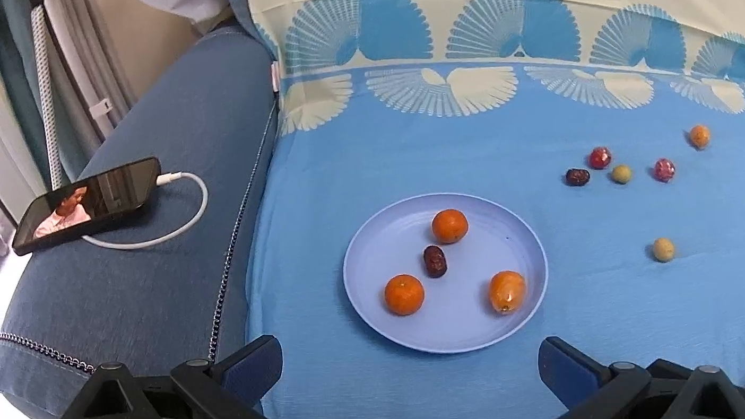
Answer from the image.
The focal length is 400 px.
**Suppose a cable pulls the phone and the dark date toward the lens at the same speed. Does the phone arrive first?**
yes

**Someone faces the lens and wants the dark date. Starting from the phone, which way should they reach, their right or left?**
left

**If this photo were mirrored left-to-right, would the wrapped orange fruit at <506, 292> appear on the right or left of the phone?**
left

**After rotating the image 180 degrees, would the phone be shown higher than the wrapped orange fruit at <506, 292>?**
no

**In normalised coordinates running from -1 at the left edge to +1 at the right edge, is the wrapped orange fruit at <506, 292>'s horizontal coordinate positive or negative?**
positive

**Compared with the phone, does the dark date need the focus ring turned more toward minimum focus?**
no

